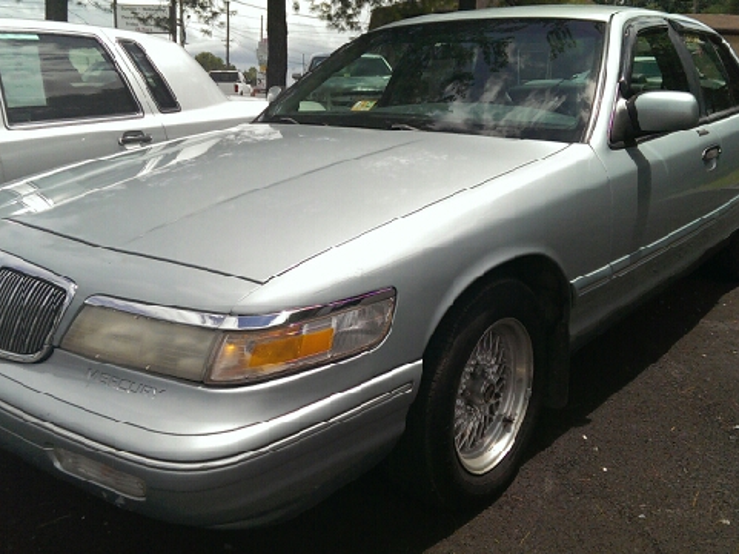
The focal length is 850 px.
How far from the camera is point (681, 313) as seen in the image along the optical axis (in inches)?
196

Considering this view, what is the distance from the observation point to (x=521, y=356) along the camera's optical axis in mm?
2940

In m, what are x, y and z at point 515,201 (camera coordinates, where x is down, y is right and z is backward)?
(-0.24, 0.46, -2.72)

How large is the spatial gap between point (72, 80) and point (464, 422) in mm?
3259

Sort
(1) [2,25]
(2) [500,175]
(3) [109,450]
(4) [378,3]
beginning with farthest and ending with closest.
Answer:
(4) [378,3] > (1) [2,25] > (2) [500,175] > (3) [109,450]

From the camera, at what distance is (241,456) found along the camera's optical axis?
1.94 meters

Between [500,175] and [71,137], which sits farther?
[71,137]

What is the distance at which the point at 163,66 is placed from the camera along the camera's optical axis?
525 cm

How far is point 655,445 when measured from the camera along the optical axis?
3308 millimetres

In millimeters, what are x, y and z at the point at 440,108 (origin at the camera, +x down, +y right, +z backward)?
(-701, 293, -3529)

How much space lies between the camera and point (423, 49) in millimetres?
3887

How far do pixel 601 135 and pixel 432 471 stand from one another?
1502 mm

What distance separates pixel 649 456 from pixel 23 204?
7.89 feet

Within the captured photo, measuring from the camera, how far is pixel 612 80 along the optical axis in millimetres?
3404

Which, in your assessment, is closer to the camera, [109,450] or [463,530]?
[109,450]

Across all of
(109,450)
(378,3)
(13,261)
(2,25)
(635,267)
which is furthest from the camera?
(378,3)

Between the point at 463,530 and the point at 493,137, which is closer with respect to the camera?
the point at 463,530

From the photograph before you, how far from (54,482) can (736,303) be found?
4.08 m

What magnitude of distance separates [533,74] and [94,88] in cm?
266

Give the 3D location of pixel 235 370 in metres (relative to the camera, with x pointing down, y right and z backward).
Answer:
(0.22, -0.32, -2.01)

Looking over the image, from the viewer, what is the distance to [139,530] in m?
2.67

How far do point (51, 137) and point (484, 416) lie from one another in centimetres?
290

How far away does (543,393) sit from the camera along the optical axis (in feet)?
9.97
